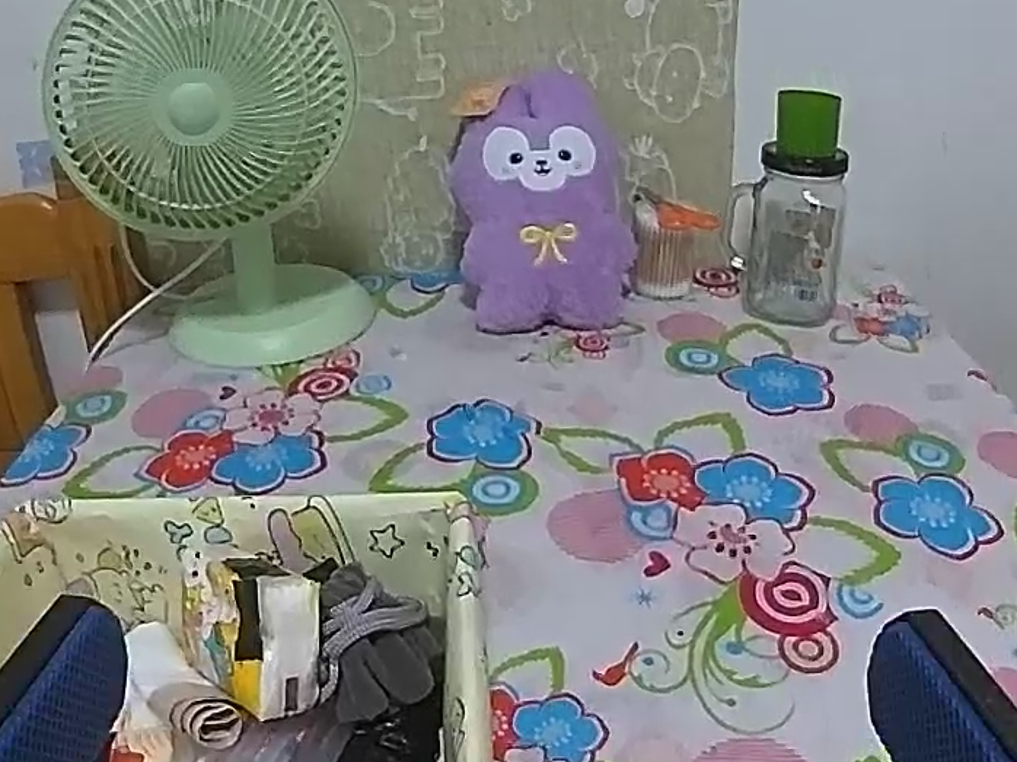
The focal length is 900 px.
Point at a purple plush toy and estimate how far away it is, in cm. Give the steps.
Pixel: (535, 175)
Edge pixels: (465, 214), (618, 192)
Size in pixels = √((618 - 465)² + (214 - 192)²) = 155 px
Physical size ≈ 12.7 cm
Depth = focal length × physical size / size in pixels = 900 × 12.7 / 155 = 73.7 cm
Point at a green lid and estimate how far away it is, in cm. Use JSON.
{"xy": [802, 108], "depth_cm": 65.6}
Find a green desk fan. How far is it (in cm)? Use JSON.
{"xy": [203, 89], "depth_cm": 54.2}
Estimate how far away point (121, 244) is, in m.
0.789
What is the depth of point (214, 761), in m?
0.282
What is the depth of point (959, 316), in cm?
88.4
